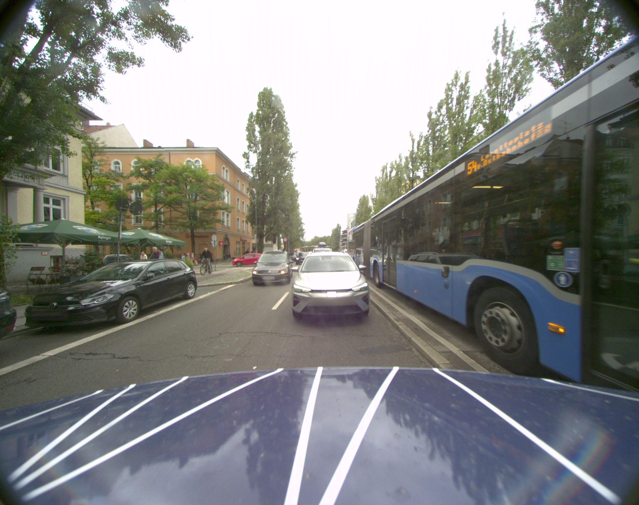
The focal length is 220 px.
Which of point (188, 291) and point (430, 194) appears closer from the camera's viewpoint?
point (430, 194)

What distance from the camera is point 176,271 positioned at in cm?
738

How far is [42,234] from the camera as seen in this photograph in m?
8.08

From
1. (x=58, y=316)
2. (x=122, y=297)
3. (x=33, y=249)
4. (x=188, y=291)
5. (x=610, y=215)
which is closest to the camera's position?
(x=610, y=215)

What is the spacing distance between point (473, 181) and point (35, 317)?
26.1ft

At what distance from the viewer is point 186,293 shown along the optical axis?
7.49 meters

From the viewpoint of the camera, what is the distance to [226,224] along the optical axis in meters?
36.7

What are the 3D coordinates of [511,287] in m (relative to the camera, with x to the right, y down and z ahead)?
(1.99, 0.34, 2.34)

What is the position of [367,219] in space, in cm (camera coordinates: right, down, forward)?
(1671, -1271, 7943)

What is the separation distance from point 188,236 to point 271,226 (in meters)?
12.2

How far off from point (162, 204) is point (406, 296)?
31.6 meters

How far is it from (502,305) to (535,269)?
558 millimetres

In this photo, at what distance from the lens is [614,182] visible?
120 inches

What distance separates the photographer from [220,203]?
3442 cm

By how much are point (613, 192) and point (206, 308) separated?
29.6 ft

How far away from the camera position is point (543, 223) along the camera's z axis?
207 cm

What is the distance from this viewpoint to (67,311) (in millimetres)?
4435

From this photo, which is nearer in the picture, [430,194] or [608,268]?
[608,268]

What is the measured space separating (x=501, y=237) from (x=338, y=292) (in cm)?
277

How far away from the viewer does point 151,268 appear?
6272mm

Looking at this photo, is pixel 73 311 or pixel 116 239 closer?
pixel 73 311

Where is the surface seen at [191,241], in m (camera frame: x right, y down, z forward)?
(-19.24, -1.99, 33.50)

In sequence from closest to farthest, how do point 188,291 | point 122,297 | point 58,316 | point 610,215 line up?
point 610,215 → point 58,316 → point 122,297 → point 188,291
